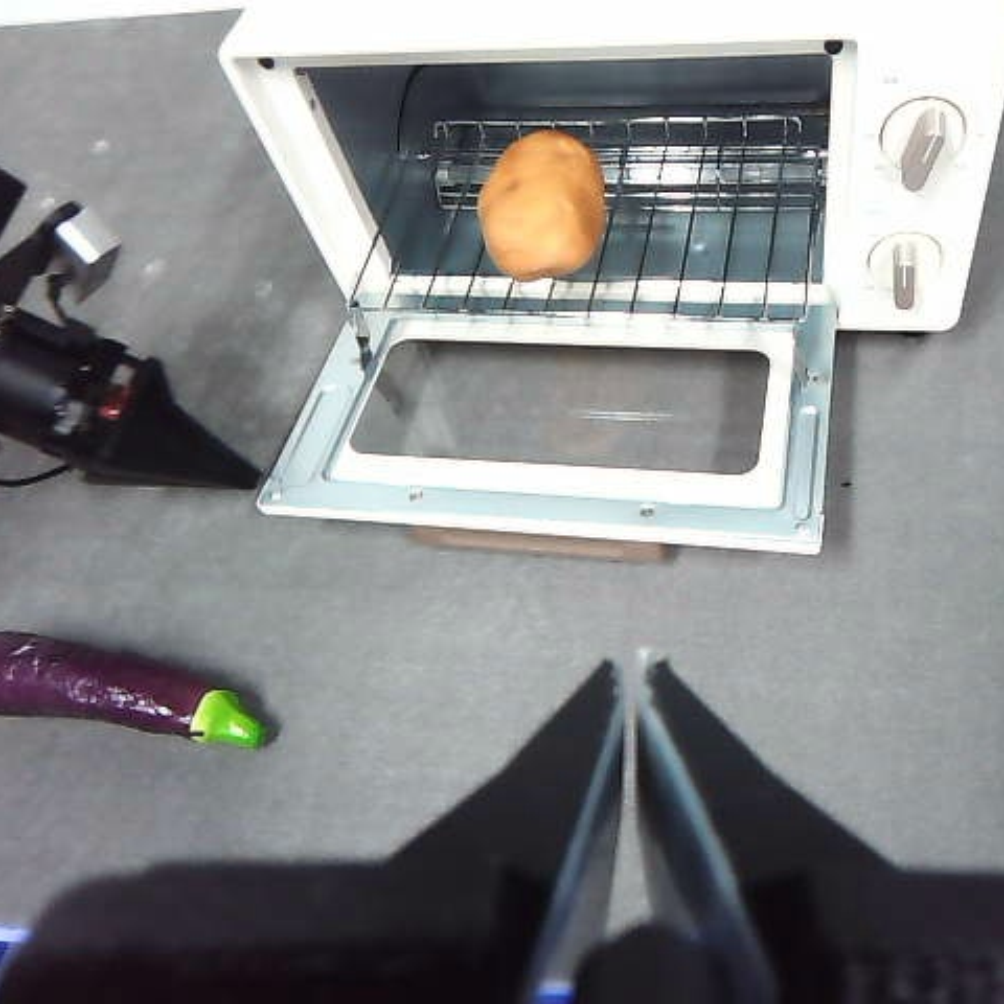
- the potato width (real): 68 millimetres
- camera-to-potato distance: 498 millimetres
